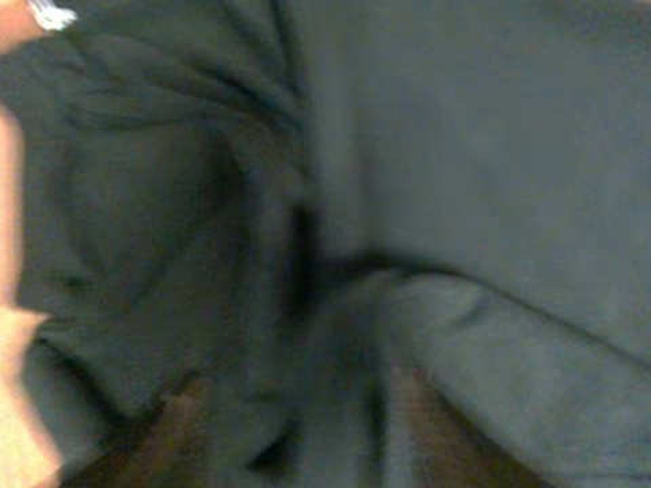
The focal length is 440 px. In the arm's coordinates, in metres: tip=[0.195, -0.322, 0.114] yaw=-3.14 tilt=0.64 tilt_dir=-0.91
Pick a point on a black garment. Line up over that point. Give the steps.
Black garment: at (482, 176)
Spot straight below the gripper: (419, 326)
Error right in the image ≈ 0.032 m
Error up in the image ≈ 0.079 m
Image right, in the arm's axes = (cos(yaw), sin(yaw)) = (cos(-3.14), sin(-3.14)) = (-1.000, -0.002)
Image up, in the arm's axes = (-sin(yaw), cos(yaw)) = (0.002, -1.000)
Move = error right × image right + error up × image up = 0.032 × (-1.000, -0.002) + 0.079 × (0.002, -1.000) = (-0.032, -0.079) m
Goal = tip + move = (0.195, -0.322) + (-0.032, -0.079) = (0.163, -0.401) m
Length of the move = √((-0.032)² + (-0.079)²) = 0.085 m
Lined up before the move (within 0.02 m)? 0.085 ≥ 0.02, so no
